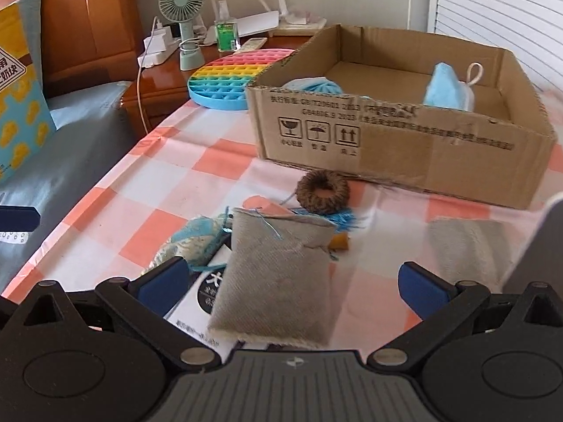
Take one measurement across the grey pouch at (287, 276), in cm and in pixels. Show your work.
Real span ≈ 6.3 cm
Endpoints: (224, 271), (331, 281)
Apparent span = √((331 − 224)² + (281 − 271)²) = 107 px
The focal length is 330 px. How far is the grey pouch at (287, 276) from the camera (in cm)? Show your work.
Distance = focal length × real span / apparent span = 330 × 6.3 / 107 = 19.4 cm
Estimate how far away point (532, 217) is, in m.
0.23
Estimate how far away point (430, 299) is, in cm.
9.8
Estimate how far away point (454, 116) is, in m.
0.21
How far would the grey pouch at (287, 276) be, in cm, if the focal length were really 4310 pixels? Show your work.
Distance = focal length × real span / apparent span = 4310 × 6.3 / 107 = 253.8 cm
